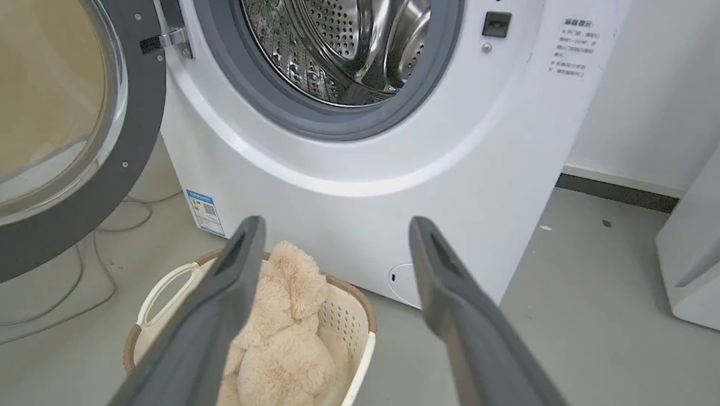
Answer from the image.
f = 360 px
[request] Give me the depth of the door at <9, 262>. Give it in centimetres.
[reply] 37.3
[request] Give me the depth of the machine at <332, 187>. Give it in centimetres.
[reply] 54.3
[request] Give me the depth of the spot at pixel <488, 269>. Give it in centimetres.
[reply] 51.5
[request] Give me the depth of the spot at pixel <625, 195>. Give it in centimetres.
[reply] 89.3
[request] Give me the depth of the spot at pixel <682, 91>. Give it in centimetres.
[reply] 73.1
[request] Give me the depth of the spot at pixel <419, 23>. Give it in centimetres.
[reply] 72.2
